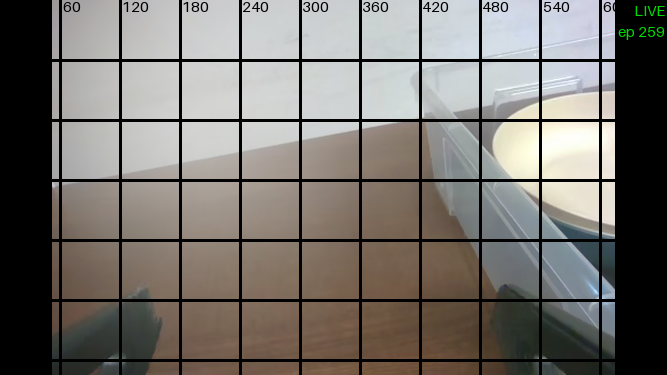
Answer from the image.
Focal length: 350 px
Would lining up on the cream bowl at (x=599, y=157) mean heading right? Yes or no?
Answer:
Yes
